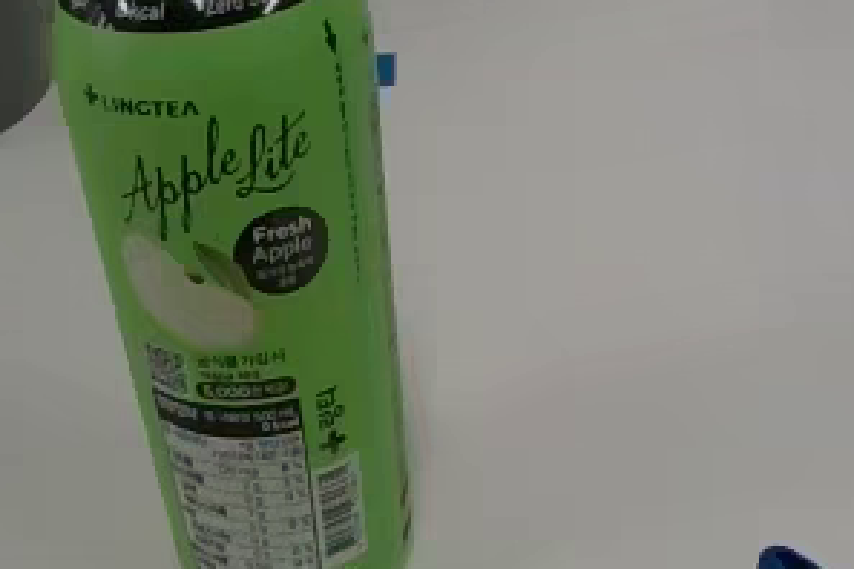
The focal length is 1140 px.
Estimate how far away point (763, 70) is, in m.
0.509
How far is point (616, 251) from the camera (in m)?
0.403
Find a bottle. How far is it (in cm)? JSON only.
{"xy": [217, 87], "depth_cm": 19.3}
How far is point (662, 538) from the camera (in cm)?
29.4
